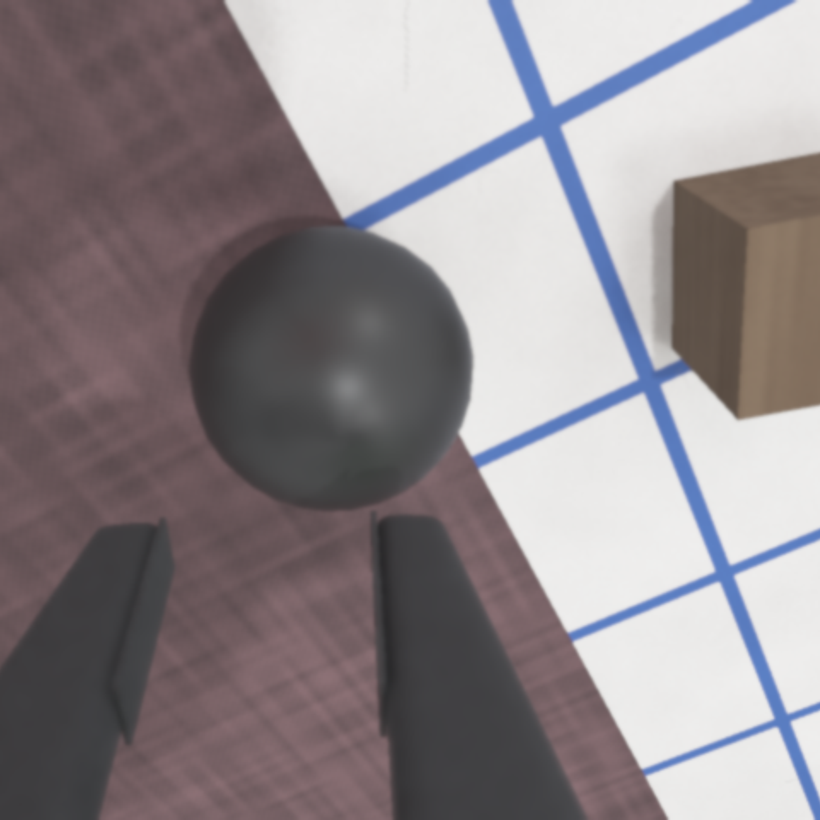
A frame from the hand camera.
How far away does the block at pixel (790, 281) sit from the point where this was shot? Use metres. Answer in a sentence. I'd estimate 0.114 m.
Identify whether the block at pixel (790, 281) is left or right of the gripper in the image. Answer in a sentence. Pretty sure it's right.
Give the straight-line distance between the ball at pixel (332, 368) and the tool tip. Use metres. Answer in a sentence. It measures 0.021 m.
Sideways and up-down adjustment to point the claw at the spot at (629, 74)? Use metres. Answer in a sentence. Move 0.050 m right and 0.040 m up to align with the spot at (629, 74).
